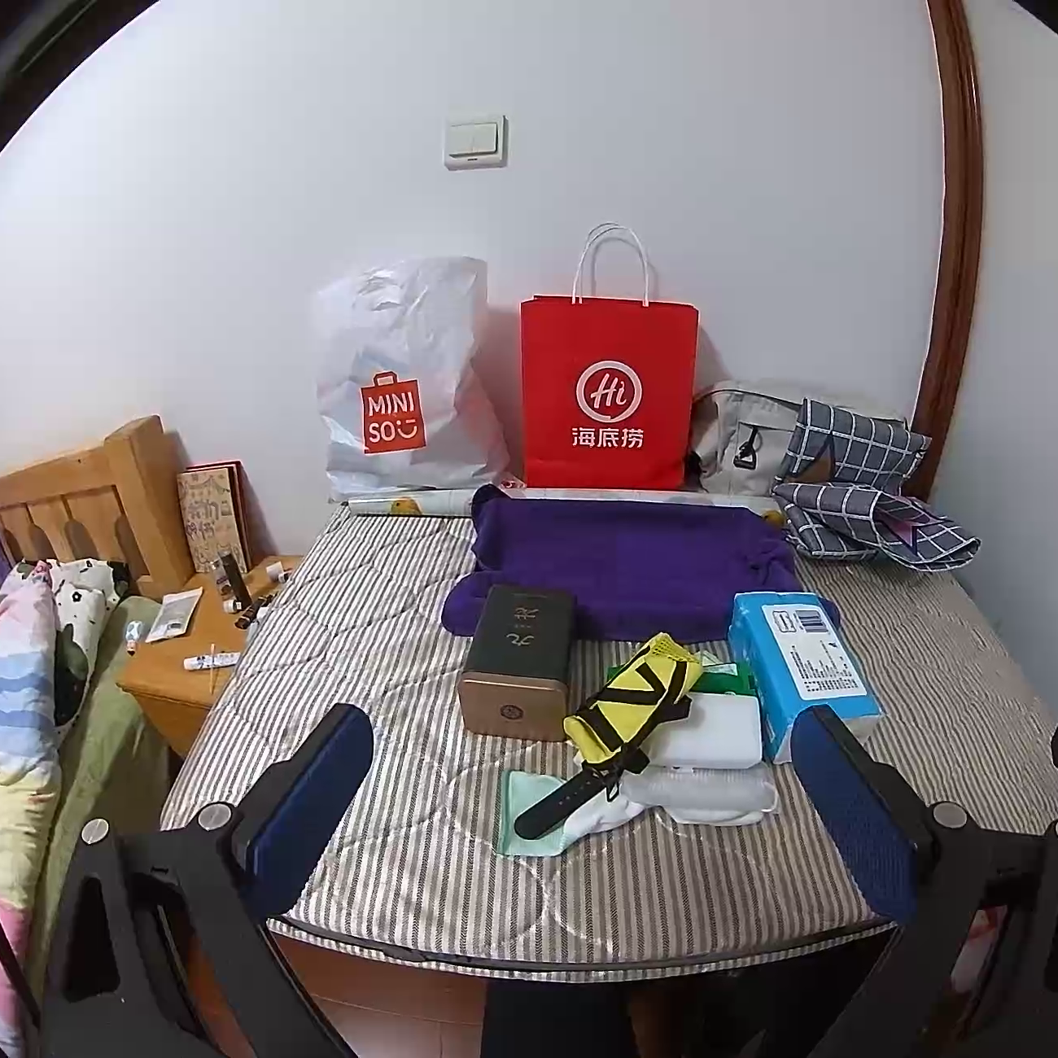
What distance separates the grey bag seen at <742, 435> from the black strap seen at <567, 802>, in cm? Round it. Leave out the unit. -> 55
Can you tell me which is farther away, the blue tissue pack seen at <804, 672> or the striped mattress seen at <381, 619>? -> striped mattress
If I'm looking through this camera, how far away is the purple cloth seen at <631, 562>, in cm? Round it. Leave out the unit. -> 58
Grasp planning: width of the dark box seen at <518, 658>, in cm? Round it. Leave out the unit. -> 8
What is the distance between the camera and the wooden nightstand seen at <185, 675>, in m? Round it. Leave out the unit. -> 0.59
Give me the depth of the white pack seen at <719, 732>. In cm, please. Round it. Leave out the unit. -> 32
